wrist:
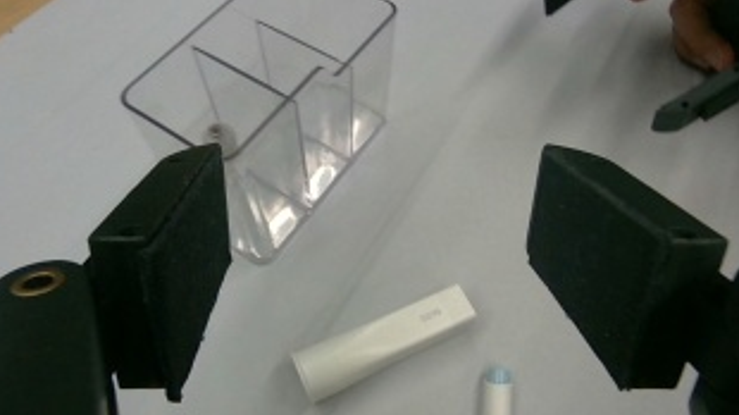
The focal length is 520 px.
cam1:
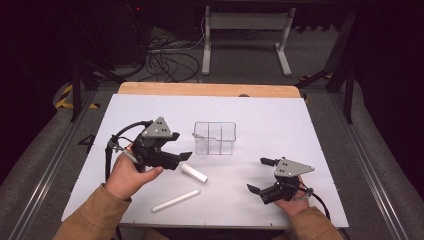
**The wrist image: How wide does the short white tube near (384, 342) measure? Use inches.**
0.8 in.

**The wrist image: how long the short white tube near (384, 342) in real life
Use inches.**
3.5 in.

